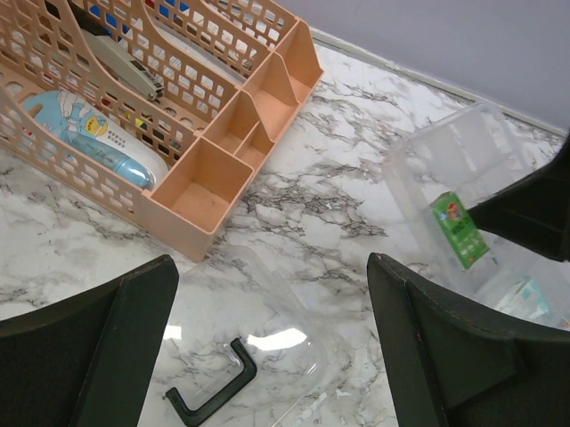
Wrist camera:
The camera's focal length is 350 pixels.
the green packet near (461, 233) → the black handle near (208, 406) length (centimeters):
26
the green packet near (461, 233) major axis length (centimeters):
6
